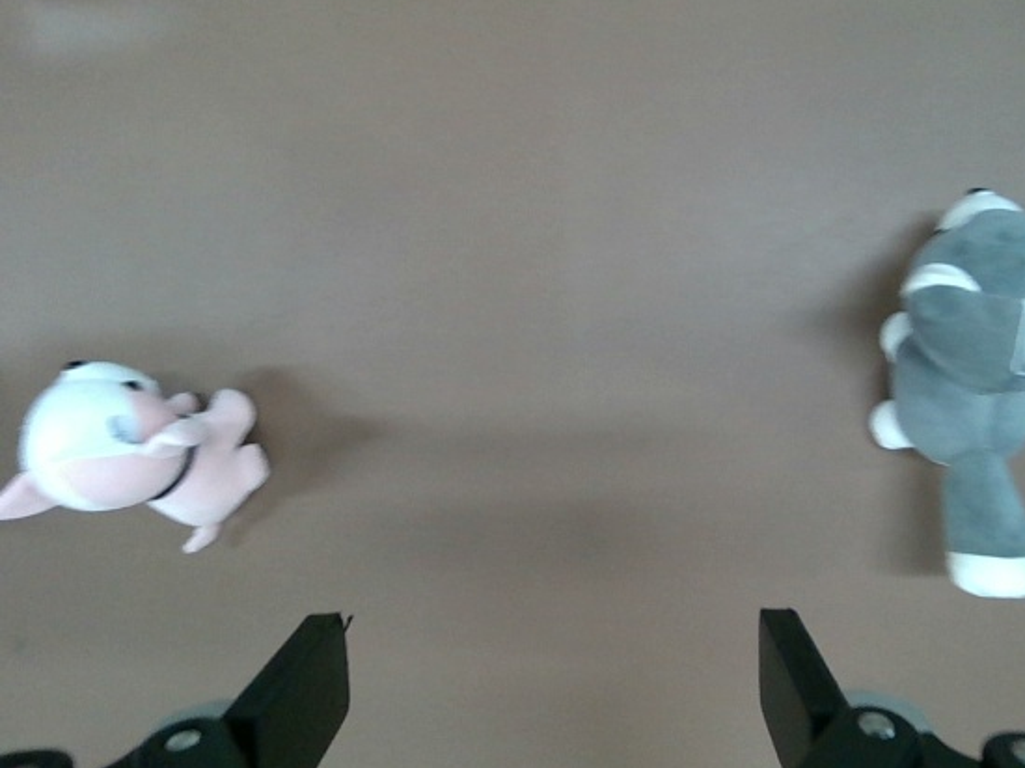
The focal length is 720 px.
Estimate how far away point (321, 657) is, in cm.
13.6
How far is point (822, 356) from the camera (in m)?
0.591
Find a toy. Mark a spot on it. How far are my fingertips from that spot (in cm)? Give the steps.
Where the fingertips would meet: at (553, 623), depth ≈ 16.4 cm
Toy: at (105, 442), depth ≈ 51.4 cm
Forward = object depth - fingertip depth = 51.4 - 16.4 = 35.0 cm
Right of the fingertips ≈ -34.6 cm
Down from the fingertips ≈ -0.1 cm
Total distance = √(forward² + right² + down²) = √(35.0² + (-34.6)² + (-0.1)²) = 49.2 cm
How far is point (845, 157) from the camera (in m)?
0.578
